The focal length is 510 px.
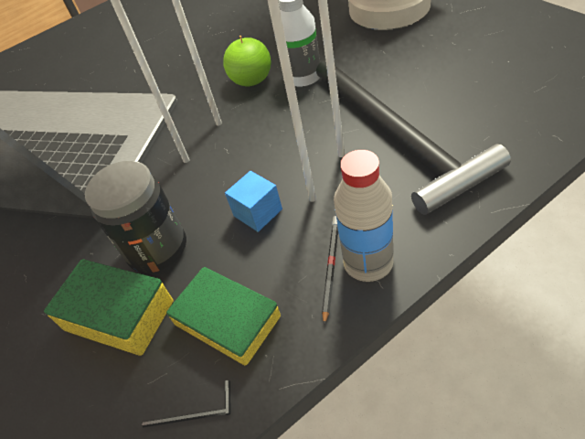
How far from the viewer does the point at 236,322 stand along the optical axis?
45.6 centimetres

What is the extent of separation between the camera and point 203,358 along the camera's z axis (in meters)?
0.466

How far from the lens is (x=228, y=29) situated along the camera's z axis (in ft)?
2.749

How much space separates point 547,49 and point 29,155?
633mm

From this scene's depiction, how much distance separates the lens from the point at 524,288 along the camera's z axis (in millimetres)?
1489

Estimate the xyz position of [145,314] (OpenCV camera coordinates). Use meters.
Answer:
(-0.135, 0.087, 0.470)

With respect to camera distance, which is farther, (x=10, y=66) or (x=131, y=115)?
(x=10, y=66)

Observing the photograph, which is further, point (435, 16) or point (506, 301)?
point (506, 301)

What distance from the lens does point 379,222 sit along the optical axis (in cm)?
42.5

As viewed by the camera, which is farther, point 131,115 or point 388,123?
point 131,115

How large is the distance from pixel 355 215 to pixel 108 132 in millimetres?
423

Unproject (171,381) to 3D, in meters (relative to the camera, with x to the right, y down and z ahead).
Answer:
(-0.109, 0.146, 0.457)

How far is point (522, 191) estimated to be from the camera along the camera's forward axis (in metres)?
0.527

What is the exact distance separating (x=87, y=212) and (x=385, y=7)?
497 mm

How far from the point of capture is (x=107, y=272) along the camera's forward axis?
499mm

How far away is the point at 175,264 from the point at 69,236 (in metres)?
0.149

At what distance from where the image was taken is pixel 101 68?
826 millimetres

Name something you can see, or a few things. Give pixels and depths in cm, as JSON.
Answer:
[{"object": "cube", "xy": [254, 200], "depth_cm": 52.7}, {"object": "bottle", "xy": [364, 218], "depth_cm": 41.7}, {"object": "hex key", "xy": [196, 415], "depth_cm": 42.9}, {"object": "sponge", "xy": [111, 305], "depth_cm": 47.2}]
